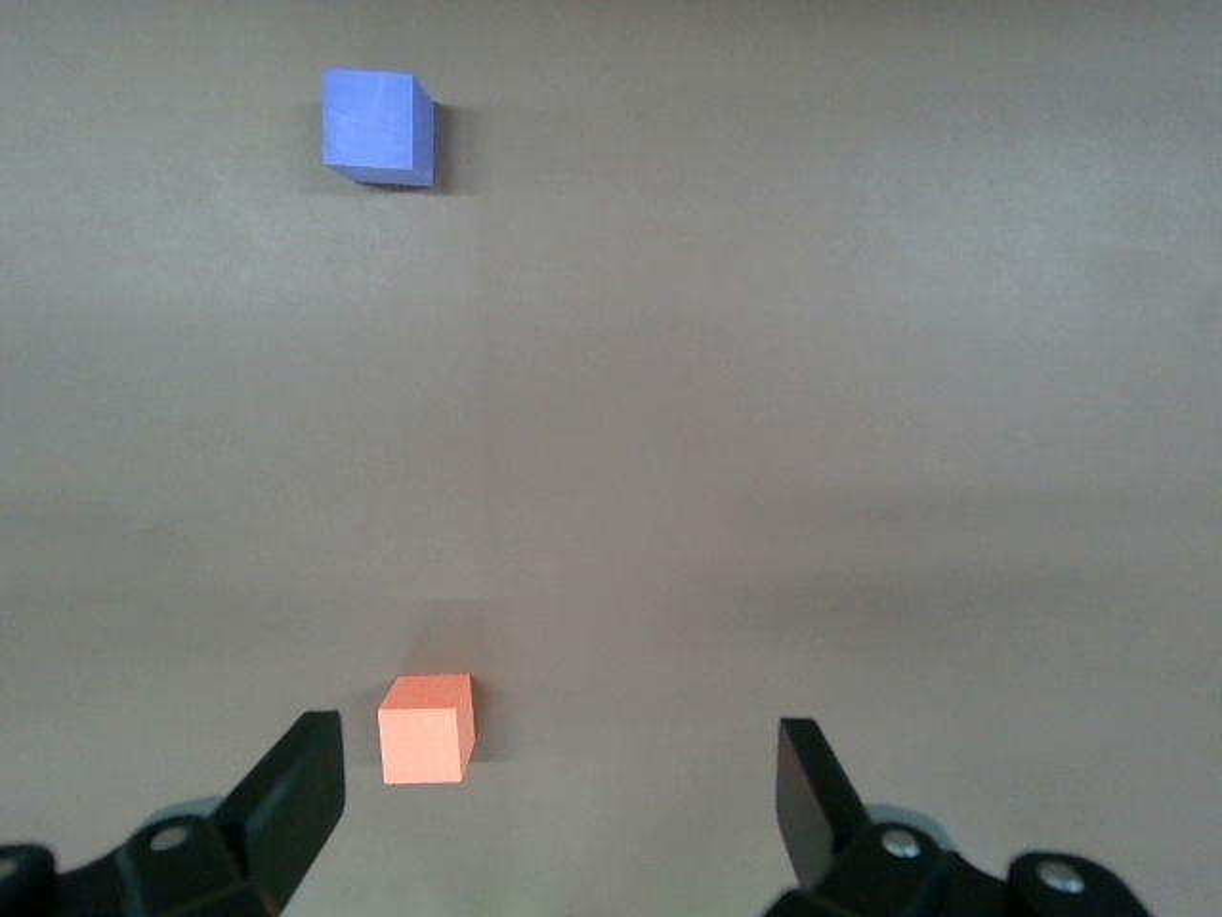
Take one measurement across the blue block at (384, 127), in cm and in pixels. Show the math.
Real size ~ 7.2 cm
Endpoints: (323, 127), (432, 127)
Apparent size = 432 - 323 = 109 px
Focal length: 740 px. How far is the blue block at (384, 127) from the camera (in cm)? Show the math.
Distance = focal length * real size / apparent size = 740 * 7.2 / 109 = 48.9 cm
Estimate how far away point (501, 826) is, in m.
0.65
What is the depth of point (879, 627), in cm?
62.0
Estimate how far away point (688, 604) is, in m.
0.61
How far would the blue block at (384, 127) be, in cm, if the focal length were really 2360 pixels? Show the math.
Distance = focal length * real size / apparent size = 2360 * 7.2 / 109 = 155.9 cm
